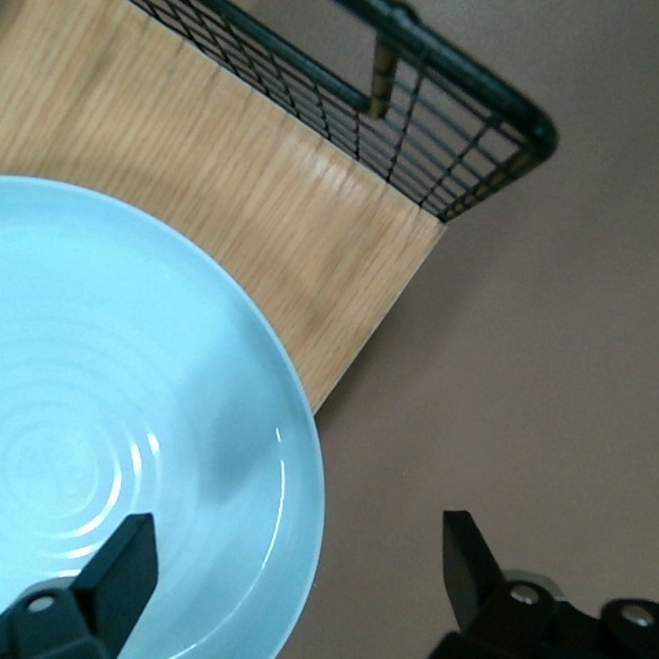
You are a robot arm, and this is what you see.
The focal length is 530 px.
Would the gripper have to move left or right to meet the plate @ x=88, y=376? Left.
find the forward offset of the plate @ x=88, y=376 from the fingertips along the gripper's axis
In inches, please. 0.4 inches.
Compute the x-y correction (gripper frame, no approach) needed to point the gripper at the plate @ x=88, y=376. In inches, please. Left: 2.6 inches, up: 1.8 inches.
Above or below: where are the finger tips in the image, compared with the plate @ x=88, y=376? Below.
